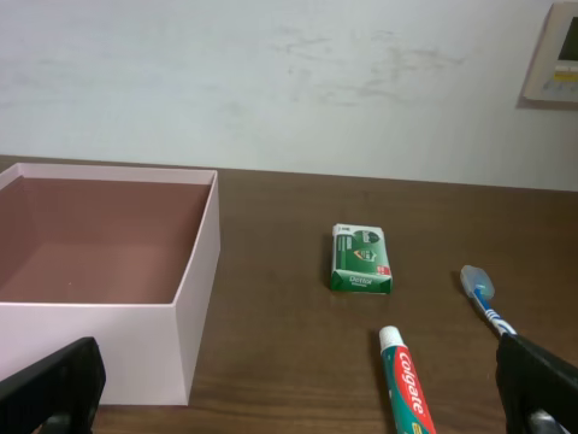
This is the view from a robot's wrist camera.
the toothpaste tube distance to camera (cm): 25.7
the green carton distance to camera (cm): 36.5
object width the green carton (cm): 5.3
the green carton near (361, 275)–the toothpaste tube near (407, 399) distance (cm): 12.7
